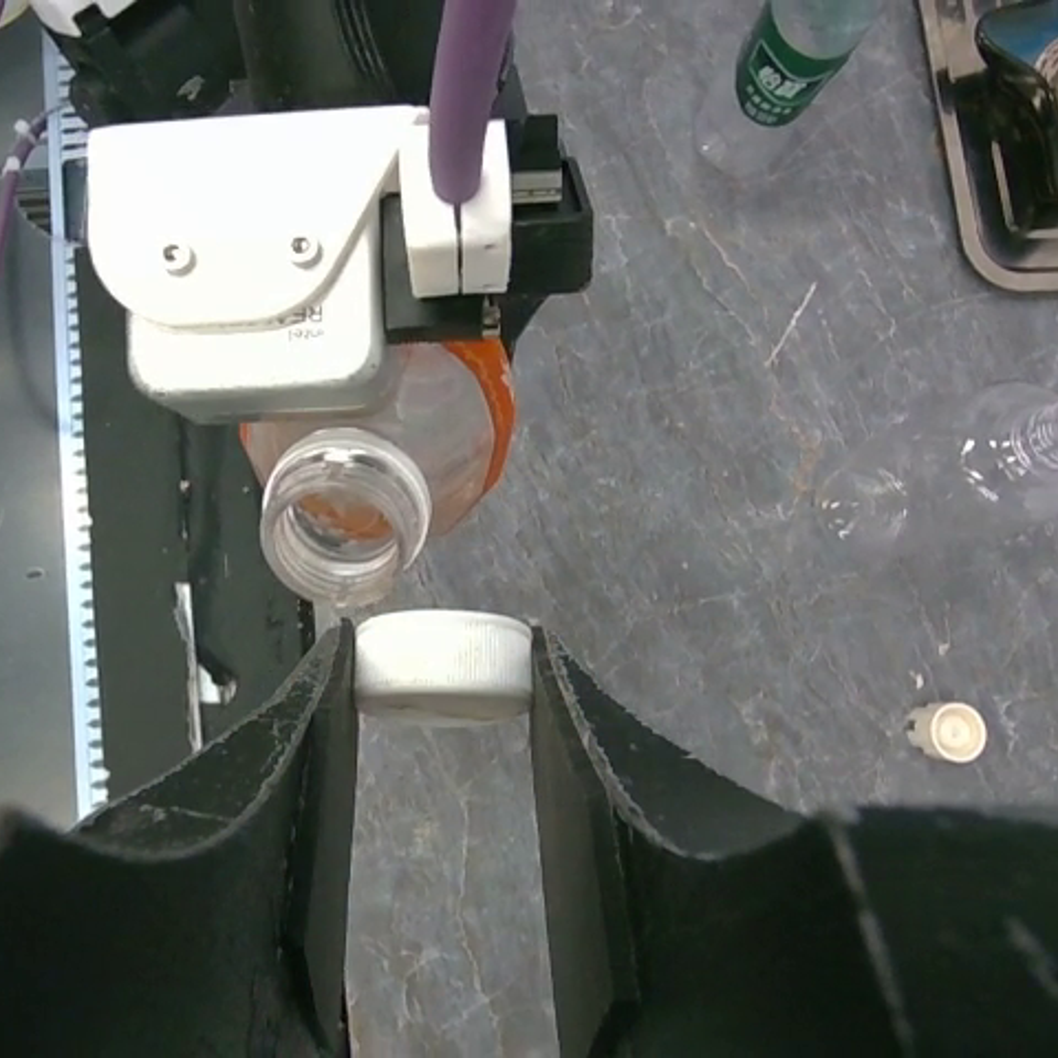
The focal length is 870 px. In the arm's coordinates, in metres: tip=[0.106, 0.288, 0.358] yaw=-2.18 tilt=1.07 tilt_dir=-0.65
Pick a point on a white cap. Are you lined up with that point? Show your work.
White cap: at (430, 666)
Going straight down, the gripper lands at: (447, 651)
Error right in the image ≈ -0.004 m
Error up in the image ≈ -0.004 m
Image right, in the arm's axes = (cos(yaw), sin(yaw)) = (cos(-2.18), sin(-2.18)) = (-0.572, -0.820)
Image up, in the arm's axes = (-sin(yaw), cos(yaw)) = (0.820, -0.572)
Move = error right × image right + error up × image up = -0.004 × (-0.572, -0.820) + (-0.004) × (0.820, -0.572) = (-0.001, 0.006) m
Goal = tip + move = (0.106, 0.288) + (-0.001, 0.006) = (0.105, 0.294) m
Distance to move = √((-0.001)² + 0.006²) = 0.006 m
Lined up (within 0.02 m)? 0.006 < 0.02, so yes
